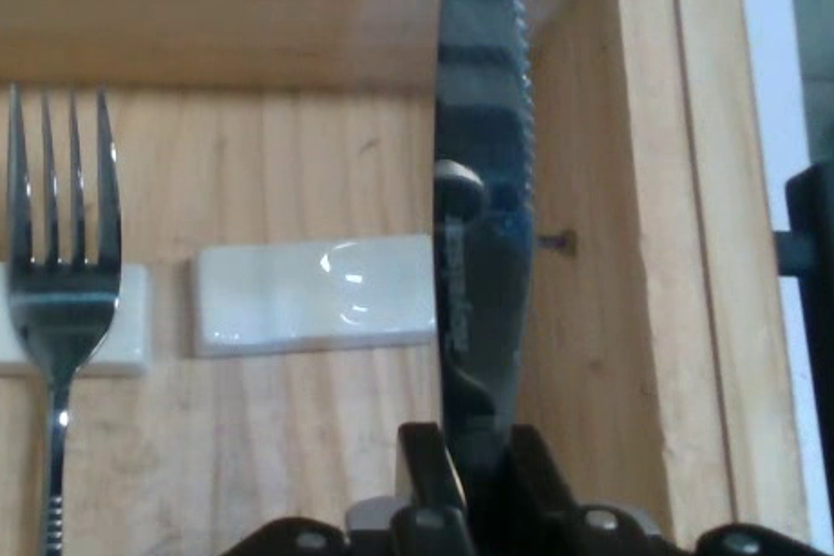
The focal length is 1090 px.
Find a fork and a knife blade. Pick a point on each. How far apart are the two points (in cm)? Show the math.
Fork: pixel (64, 288), depth: about 31.6 cm
Knife blade: pixel (485, 143), depth: about 17.1 cm
Difference in the image plane: about 9.6 cm
Depth difference = 31.6 - 17.1 = 14.5 cm
Straight-line distance = sqrt(difference in the image plane^2 + depth difference^2) = sqrt(9.6^2 + 14.5^2) = 17.4 cm
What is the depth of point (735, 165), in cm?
26.8
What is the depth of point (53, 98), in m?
0.350
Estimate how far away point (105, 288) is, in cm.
31.6
